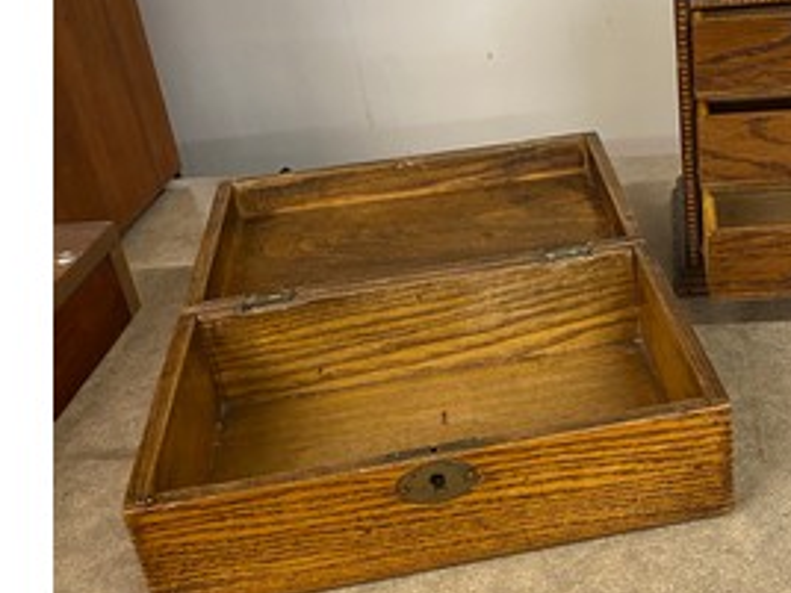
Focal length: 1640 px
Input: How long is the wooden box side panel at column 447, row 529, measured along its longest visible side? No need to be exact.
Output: 282 millimetres
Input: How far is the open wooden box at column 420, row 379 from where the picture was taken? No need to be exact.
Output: 925 millimetres
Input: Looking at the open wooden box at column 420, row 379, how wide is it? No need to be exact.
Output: 309 millimetres
